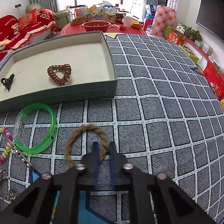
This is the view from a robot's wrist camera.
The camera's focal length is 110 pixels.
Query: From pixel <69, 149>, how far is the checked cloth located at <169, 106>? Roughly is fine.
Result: 16 centimetres
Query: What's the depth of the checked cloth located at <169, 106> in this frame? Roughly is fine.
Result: 17 centimetres
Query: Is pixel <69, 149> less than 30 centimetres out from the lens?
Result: yep
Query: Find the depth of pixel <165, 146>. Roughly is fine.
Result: 13 centimetres
